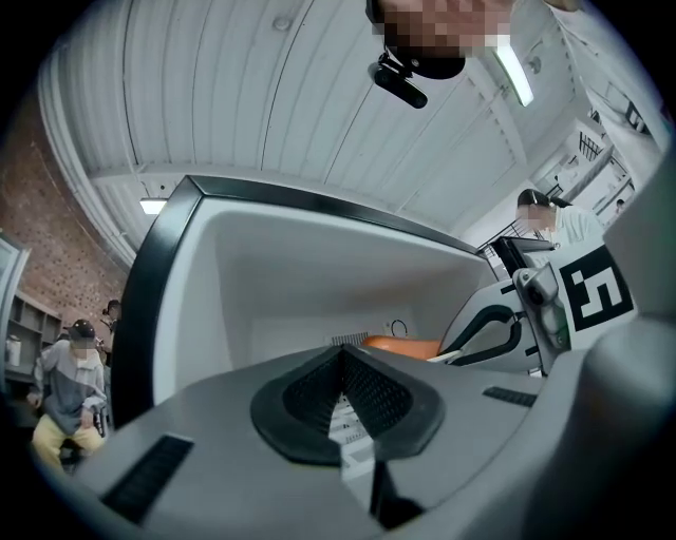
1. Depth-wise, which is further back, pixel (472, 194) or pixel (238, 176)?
pixel (472, 194)
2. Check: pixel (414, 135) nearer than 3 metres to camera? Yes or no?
yes
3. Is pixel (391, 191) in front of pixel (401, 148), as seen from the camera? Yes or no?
no
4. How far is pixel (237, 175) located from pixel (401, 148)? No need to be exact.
1.8 metres
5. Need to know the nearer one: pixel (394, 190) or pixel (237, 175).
pixel (237, 175)
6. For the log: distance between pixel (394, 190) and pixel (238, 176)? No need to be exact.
1.9 metres
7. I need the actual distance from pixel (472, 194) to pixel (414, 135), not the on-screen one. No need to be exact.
1.7 metres
